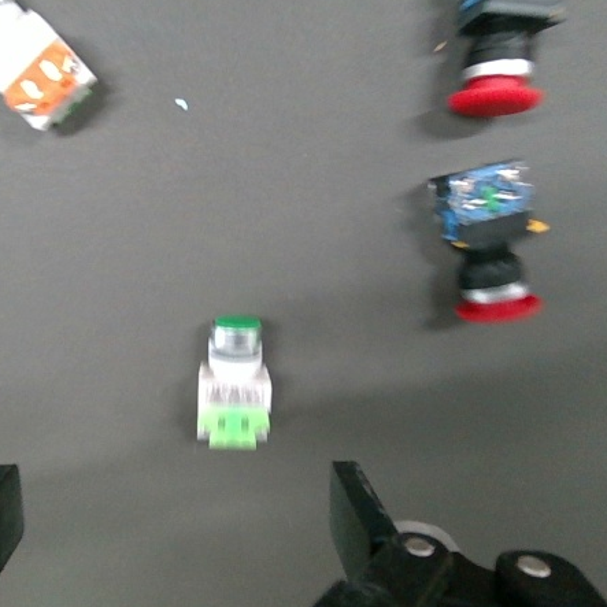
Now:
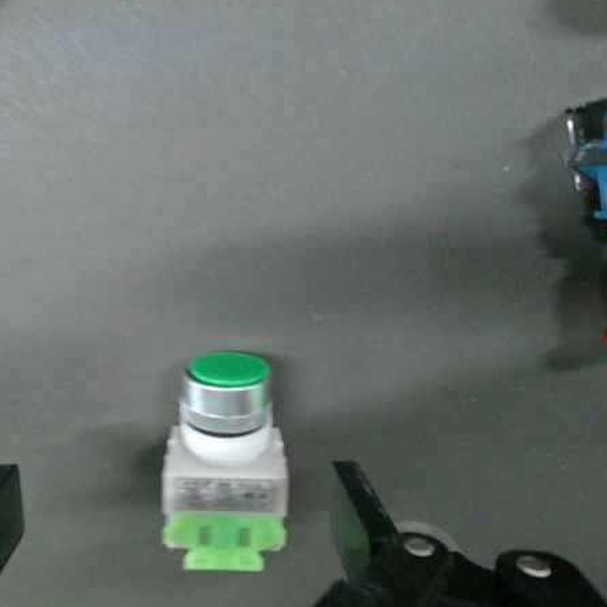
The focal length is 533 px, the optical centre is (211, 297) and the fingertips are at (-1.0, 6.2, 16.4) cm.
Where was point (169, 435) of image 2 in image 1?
[202, 363]
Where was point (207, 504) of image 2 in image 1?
[224, 403]
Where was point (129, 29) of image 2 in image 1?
[184, 128]
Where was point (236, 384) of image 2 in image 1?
[242, 330]
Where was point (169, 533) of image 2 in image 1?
[201, 423]
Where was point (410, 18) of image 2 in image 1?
[342, 126]
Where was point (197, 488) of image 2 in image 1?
[219, 393]
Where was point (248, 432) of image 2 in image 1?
[248, 359]
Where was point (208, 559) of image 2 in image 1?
[223, 441]
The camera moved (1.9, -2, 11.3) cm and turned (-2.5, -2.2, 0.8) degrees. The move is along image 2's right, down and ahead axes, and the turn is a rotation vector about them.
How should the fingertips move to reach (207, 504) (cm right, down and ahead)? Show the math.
In image 1: (224, 403)
Lens distortion: small
With the camera's turn undone = (224, 403) rotated by (2.5, 2.2, -0.8) degrees = (246, 379)
Parallax in y = 379 - 504 = -125 px
Pixels from centre = 379 - 297 = 82 px
Depth = (focal length * move down - pixels from centre * move ahead) / parallax = (533 * (-2) - 82 * 11.3) / (-125) = (-1066 - 926.6) / (-125) = -1992.6 / (-125) = 15.9 cm
Right of the camera = (x - centre x) * depth / focal length = (207 - 211) * 15.9 / 533 = -0.1 cm
Down from the camera = (y - centre y) * depth / focal length = (504 - 297) * 15.9 / 533 = 6.2 cm
Offset = (right, down, depth) - fingertips = (-0.1, 6.2, 15.9) - (-1.0, 6.2, 16.4) = (0.9, 0.0, -0.5) cm
Between the fingers? yes
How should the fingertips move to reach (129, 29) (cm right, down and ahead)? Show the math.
In image 1: (184, 128)
Lens distortion: small
With the camera's turn undone = (184, 128) rotated by (2.5, 2.2, -0.8) degrees = (202, 103)
Parallax in y = 103 - 29 = 74 px
Pixels from centre = 103 - 297 = -194 px
Depth = (focal length * move down - pixels from centre * move ahead) / parallax = (533 * (-2) - (-194) * 11.3) / 74 = (-1066 - (-2192.2)) / 74 = 1126.2 / 74 = 15.2 cm
Right of the camera = (x - centre x) * depth / focal length = (129 - 211) * 15.2 / 533 = -2.3 cm
Down from the camera = (y - centre y) * depth / focal length = (29 - 297) * 15.2 / 533 = -7.6 cm
Offset = (right, down, depth) - fingertips = (-2.3, -7.6, 15.2) - (-1.0, 6.2, 16.4) = (-1.3, -13.8, -1.2) cm
Between the fingers? no
